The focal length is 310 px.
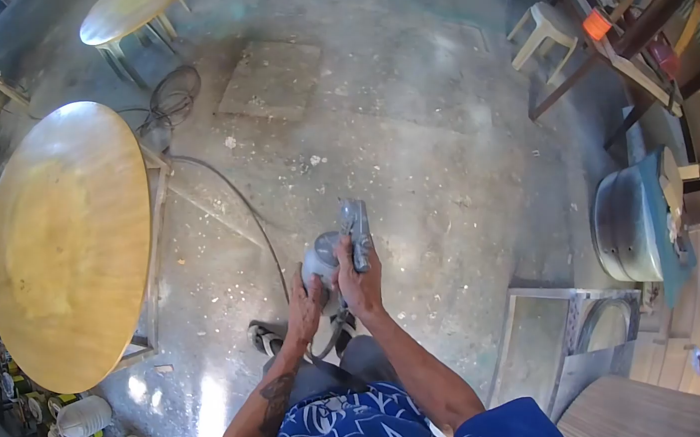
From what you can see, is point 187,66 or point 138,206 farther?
point 187,66

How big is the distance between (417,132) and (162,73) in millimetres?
1424

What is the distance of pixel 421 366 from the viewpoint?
38.7 cm

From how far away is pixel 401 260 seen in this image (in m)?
1.311

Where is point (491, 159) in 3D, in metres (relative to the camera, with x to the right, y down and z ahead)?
(0.723, -0.296, 1.415)

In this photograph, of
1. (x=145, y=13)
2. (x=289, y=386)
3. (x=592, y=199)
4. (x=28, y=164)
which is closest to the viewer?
(x=289, y=386)

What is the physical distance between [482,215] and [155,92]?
181.9 centimetres

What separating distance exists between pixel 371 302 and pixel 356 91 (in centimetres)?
125.9

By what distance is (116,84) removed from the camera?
48.45 inches

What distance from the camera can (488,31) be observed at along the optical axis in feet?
5.100

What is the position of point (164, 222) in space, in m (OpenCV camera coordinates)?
(-0.870, 0.015, 1.261)

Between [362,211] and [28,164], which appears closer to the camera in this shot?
[362,211]

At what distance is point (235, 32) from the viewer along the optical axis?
1.456 m

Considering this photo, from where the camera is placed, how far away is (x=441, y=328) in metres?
1.252

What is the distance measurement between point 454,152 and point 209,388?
161.4 centimetres

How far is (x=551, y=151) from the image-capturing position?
1.438 m

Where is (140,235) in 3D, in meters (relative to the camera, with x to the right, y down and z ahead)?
(-0.586, 0.047, 0.717)

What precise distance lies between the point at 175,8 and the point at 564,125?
2.539m

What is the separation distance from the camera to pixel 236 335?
120.1cm

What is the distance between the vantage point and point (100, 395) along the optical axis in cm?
105.8

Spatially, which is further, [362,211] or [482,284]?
[482,284]

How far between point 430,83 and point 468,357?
1365mm

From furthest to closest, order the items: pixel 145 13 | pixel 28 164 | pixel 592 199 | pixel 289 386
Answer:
pixel 592 199 → pixel 145 13 → pixel 28 164 → pixel 289 386
